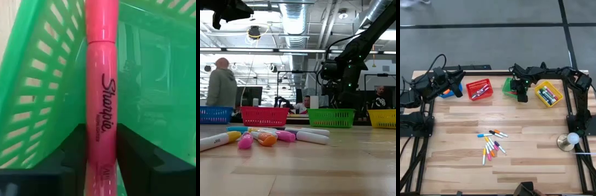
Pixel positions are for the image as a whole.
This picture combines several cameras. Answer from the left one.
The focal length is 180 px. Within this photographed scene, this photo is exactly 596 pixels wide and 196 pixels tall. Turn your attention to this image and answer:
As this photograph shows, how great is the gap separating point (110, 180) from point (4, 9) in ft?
0.383

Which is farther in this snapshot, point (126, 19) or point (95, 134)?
point (126, 19)

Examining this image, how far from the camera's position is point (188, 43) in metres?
0.115

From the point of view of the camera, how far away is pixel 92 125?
9.1 centimetres

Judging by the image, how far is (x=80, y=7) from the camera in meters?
0.107

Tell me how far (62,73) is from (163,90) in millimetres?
64

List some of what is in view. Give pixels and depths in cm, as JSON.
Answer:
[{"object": "green basket", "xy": [171, 70], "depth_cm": 11.6}, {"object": "pink marker", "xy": [100, 98], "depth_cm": 9.0}]

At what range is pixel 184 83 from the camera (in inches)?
4.63

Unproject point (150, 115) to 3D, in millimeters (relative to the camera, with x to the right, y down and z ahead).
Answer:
(33, 11, 117)

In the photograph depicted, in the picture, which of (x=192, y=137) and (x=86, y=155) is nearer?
(x=86, y=155)

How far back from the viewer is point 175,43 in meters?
0.115

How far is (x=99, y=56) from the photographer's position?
0.293ft

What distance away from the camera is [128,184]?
0.083 m

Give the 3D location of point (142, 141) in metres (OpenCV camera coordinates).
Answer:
(0.019, 0.019, 0.081)

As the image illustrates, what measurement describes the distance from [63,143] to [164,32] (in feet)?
0.293

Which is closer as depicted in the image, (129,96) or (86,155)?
(86,155)

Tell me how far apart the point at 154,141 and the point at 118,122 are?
0.087ft

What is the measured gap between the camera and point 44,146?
0.112 meters
